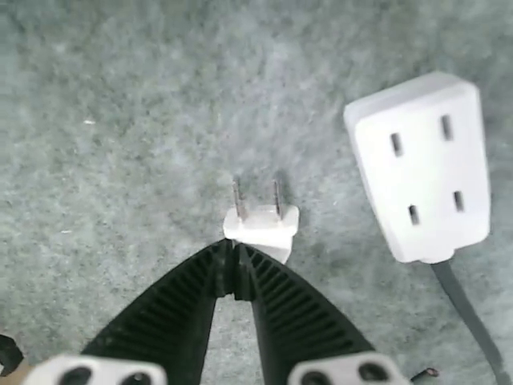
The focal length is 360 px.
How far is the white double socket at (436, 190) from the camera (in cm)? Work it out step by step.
Actual size ≈ 5.0 cm
Endpoints: (404, 82), (455, 250)
Apparent size = √((455 - 404)² + (250 - 82)²) = 176 px
Distance from the camera = focal length · actual size / apparent size = 360 · 5.0 / 176 = 10.2 cm
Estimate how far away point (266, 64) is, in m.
0.100
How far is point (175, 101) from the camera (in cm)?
10.6
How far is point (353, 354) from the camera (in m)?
0.082
